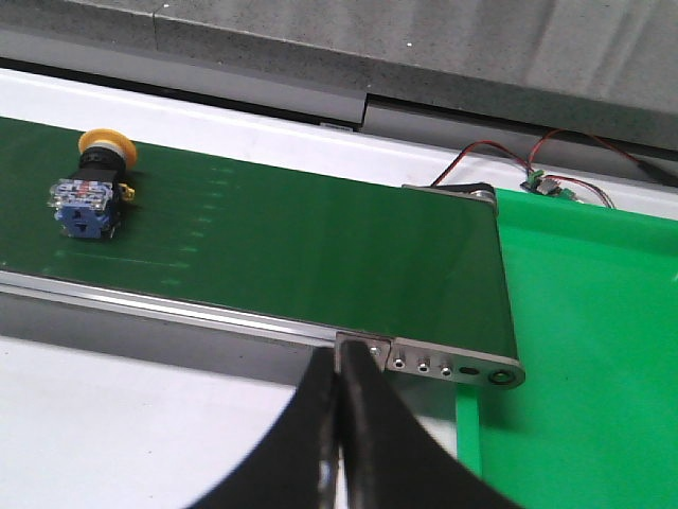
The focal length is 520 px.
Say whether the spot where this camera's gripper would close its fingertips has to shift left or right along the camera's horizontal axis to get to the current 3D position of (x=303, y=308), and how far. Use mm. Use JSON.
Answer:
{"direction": "left", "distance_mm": 22}

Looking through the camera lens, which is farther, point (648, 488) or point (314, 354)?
point (648, 488)

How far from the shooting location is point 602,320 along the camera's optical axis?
16.74 inches

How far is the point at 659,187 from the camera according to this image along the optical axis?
0.582 m

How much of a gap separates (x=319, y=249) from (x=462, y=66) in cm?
29.2

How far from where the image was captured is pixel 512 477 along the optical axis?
322mm

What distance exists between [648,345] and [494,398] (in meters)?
0.149

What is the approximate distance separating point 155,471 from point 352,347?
244mm

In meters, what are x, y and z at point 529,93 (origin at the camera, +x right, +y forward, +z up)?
(0.192, 0.521, 0.147)

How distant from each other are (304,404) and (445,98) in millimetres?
495

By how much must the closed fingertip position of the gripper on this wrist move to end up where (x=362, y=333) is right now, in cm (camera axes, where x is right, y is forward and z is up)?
(1.3, 19.1, -2.2)

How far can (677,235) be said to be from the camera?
1.579ft

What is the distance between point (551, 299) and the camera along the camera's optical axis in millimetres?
435

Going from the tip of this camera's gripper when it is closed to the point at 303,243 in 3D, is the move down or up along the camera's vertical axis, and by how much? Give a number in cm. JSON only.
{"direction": "up", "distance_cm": 3.1}

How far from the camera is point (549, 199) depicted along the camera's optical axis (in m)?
0.486

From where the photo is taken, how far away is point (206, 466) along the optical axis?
307 mm

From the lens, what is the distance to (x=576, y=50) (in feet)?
1.969

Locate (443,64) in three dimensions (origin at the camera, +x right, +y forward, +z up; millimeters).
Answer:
(109, 529, 180)

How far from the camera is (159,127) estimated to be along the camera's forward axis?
21.23 inches

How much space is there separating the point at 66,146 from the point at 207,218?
0.128 meters

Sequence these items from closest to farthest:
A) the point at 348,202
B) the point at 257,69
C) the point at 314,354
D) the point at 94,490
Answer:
the point at 314,354 < the point at 94,490 < the point at 348,202 < the point at 257,69

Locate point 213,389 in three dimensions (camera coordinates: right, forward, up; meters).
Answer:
(-0.080, 0.343, -0.096)

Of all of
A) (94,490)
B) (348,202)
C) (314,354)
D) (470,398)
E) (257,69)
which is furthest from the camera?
(257,69)

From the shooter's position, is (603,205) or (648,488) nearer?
(648,488)

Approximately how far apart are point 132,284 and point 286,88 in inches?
12.82

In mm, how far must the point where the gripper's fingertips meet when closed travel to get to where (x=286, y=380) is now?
242

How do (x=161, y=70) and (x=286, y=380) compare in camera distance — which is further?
(x=161, y=70)
